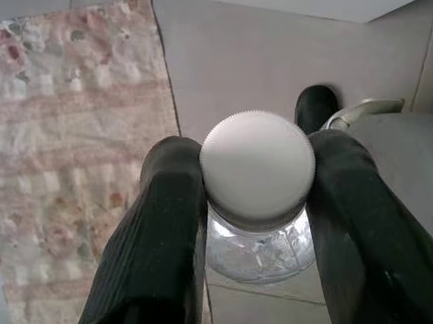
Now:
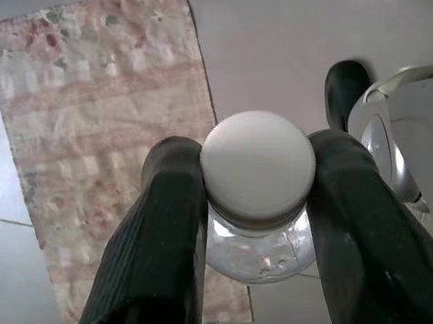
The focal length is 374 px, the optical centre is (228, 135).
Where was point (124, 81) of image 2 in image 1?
[88, 98]
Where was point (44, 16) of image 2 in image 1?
[6, 27]
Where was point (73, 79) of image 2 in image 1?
[36, 93]
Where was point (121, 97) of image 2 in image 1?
[85, 113]
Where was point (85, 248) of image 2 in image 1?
[44, 266]
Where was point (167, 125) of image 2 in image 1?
[132, 143]
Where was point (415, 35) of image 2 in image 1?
[376, 63]
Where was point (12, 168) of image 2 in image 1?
out of view
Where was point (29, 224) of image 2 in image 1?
out of view
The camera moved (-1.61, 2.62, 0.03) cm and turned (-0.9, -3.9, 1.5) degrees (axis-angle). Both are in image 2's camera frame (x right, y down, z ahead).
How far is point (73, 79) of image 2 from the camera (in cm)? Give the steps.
Match in image 1: (36, 93)
Lens distortion: small
Without the rotation = (36, 93) rotated by (0.9, 3.9, -1.5) degrees = (66, 93)
Parallax in y = 93 − 79 = 14 px
Pixels from centre = 93 − 135 = -42 px
Depth = (focal length × move down − pixels from centre × move ahead) ÷ parallax = (374 × 2.62 − (-42) × 0.03) ÷ 14 = (979.88 − (-1.26)) ÷ 14 = 981.14 ÷ 14 = 70.1 cm
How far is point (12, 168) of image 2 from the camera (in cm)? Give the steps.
Match in image 1: out of view, so can't triangulate
Depth ≈ 74.6 cm
